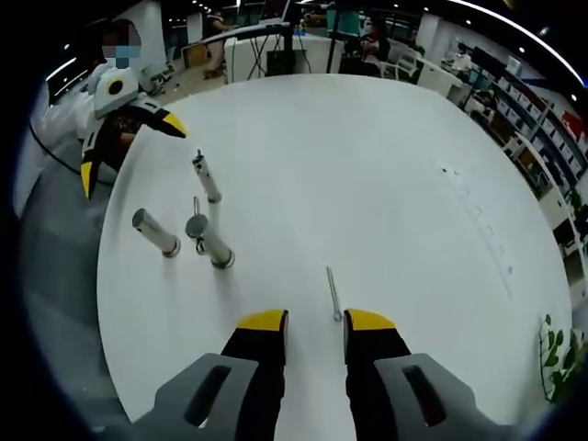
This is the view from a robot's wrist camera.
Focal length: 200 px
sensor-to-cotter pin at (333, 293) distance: 16.8 cm
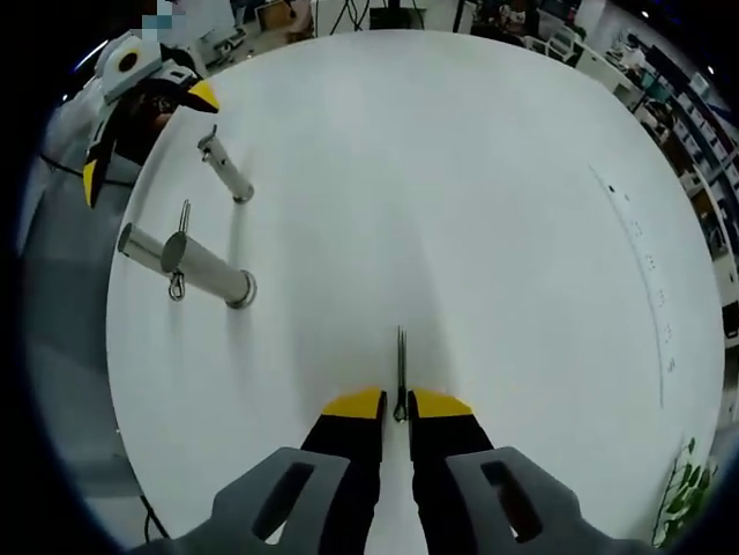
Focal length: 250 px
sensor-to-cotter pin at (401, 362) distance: 12.6 cm
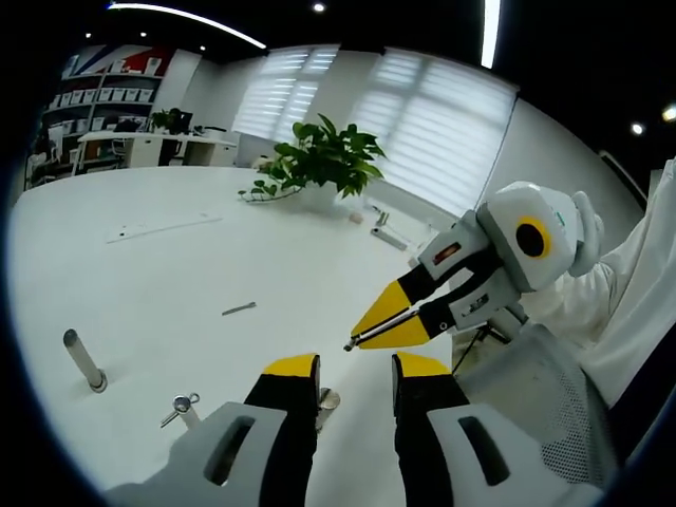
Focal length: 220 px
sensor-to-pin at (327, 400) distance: 13.9 cm
